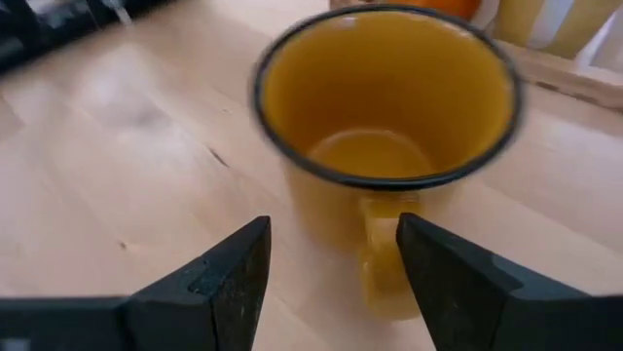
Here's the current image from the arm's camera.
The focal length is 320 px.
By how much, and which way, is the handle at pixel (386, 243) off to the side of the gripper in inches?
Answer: 0.6 in right
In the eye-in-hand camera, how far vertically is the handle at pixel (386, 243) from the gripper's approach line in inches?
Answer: 0.2 in down
